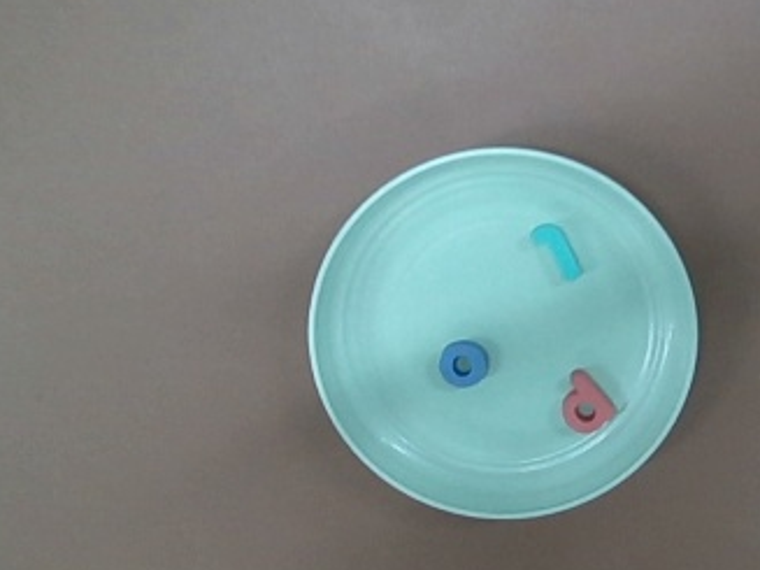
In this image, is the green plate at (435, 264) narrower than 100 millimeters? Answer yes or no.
no
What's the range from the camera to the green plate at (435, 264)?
18.5 inches
